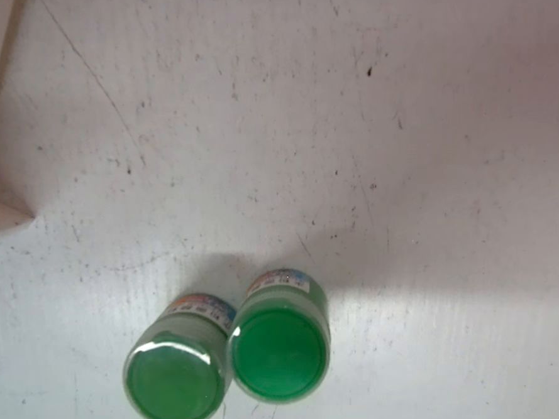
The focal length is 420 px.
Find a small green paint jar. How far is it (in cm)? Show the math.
Pixel: (281, 329)
Endpoints: (230, 335), (329, 335)
Size in the image = 329 - 230 = 99 px
Physical size ~ 3.2 cm
Depth = focal length * physical size / size in the image = 420 * 3.2 / 99 = 13.6 cm
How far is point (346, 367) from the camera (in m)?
0.176
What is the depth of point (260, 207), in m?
0.160
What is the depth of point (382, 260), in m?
0.165
